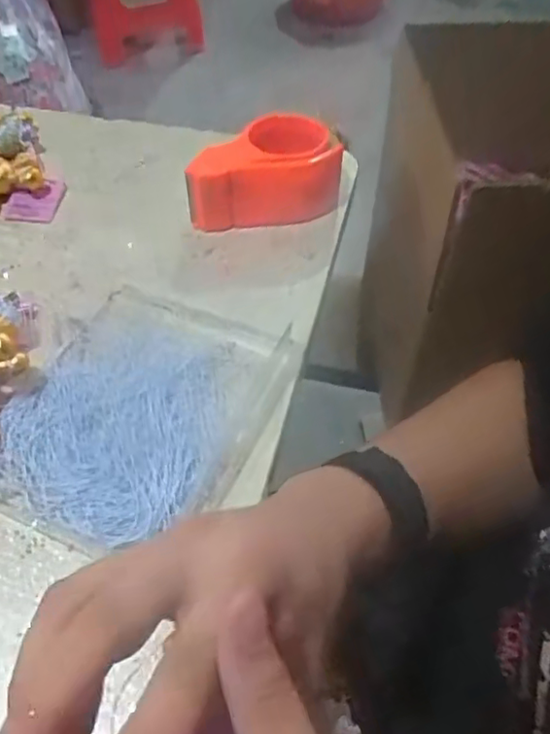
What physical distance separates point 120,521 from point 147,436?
6.5cm

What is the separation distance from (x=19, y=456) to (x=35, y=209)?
0.965 ft

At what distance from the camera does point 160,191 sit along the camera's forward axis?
0.637m

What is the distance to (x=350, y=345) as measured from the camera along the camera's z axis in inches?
32.20

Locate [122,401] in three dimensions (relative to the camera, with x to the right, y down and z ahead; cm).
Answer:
(-11.0, 2.5, 45.1)

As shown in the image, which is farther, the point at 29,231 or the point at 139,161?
the point at 139,161

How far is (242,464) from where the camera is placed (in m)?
0.430

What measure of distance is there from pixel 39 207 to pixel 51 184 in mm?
30

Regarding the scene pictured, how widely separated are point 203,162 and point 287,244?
0.346ft

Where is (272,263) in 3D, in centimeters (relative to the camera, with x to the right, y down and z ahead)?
(-0.2, -9.4, 56.9)

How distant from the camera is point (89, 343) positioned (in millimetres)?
495

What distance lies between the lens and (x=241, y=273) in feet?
1.851

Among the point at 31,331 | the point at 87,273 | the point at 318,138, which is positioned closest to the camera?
the point at 31,331

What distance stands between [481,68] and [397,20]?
210.2 centimetres

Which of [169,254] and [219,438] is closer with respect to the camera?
[219,438]

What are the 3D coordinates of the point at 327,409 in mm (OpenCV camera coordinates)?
(107, 87, 1270)

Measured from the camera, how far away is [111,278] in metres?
0.553

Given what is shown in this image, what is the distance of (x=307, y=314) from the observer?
528 millimetres

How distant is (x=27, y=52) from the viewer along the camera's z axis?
5.289 ft

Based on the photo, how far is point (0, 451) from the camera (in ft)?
1.373

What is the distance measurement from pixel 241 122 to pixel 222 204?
2.191 metres

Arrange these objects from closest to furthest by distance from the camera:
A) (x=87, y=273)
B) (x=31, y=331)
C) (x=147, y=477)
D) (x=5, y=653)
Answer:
(x=5, y=653) → (x=147, y=477) → (x=31, y=331) → (x=87, y=273)
